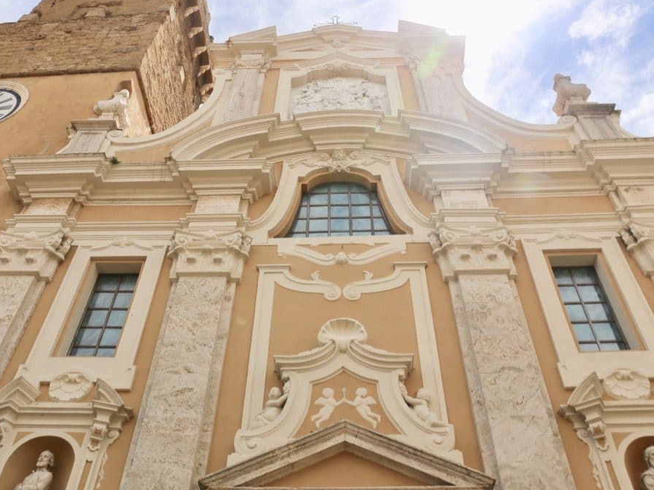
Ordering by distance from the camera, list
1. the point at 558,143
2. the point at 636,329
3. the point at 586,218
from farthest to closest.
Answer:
the point at 558,143 → the point at 586,218 → the point at 636,329

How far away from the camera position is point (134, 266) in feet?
31.1

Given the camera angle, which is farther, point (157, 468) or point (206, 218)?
point (206, 218)

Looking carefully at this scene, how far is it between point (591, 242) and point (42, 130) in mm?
10054

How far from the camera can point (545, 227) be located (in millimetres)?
9417

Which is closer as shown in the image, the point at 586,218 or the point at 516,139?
the point at 586,218

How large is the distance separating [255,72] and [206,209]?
4467mm

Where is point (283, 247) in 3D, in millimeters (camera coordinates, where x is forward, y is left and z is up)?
(9353, 593, -28)

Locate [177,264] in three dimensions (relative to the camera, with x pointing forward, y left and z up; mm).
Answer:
(8967, 1966, -257)

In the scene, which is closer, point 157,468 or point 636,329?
point 157,468

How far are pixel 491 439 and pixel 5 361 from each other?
558 centimetres

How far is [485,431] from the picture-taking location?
7.02 meters

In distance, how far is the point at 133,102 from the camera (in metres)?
14.8

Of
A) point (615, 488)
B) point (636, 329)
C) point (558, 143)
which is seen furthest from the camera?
point (558, 143)

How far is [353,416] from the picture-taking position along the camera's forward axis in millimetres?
7301

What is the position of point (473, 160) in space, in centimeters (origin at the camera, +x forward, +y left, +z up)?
(1003, -215, 125)

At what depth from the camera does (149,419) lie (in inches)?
282

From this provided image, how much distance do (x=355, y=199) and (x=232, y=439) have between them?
15.1 feet

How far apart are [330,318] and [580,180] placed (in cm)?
451

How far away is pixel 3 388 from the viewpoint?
24.7 feet

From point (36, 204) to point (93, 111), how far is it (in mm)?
3882

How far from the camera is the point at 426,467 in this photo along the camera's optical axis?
21.6 ft

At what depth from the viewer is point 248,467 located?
260 inches
